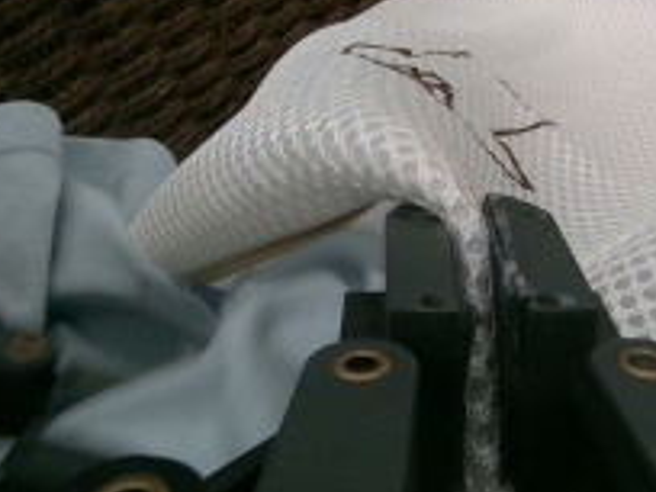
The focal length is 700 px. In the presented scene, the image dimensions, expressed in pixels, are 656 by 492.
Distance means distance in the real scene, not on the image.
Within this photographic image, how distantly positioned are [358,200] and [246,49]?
217 millimetres

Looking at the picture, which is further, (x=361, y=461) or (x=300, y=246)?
(x=300, y=246)

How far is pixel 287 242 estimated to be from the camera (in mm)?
132

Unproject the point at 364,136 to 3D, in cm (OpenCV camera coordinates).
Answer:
(0.6, -1.7, 10.8)

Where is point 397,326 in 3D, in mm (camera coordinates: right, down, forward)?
(8, 9, 77)

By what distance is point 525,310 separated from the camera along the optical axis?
0.244 ft

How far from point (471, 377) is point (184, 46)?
9.31 inches

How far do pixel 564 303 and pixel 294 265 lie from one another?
2.68 inches

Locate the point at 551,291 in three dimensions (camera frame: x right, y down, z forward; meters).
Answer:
(0.025, 0.005, 0.077)

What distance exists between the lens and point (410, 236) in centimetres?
9.3

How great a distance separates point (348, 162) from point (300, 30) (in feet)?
0.78

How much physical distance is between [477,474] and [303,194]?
5.3cm

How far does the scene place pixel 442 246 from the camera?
0.09 metres

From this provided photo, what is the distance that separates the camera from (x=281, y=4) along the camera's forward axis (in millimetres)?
317

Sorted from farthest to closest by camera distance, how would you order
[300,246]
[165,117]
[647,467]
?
[165,117] > [300,246] > [647,467]

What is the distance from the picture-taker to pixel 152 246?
0.16 metres

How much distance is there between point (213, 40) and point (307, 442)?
26.2 cm

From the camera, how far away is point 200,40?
0.29m

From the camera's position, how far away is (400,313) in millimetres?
76

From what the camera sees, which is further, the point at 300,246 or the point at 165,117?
the point at 165,117

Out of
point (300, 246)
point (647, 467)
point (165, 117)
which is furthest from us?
point (165, 117)

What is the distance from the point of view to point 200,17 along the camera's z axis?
0.29m
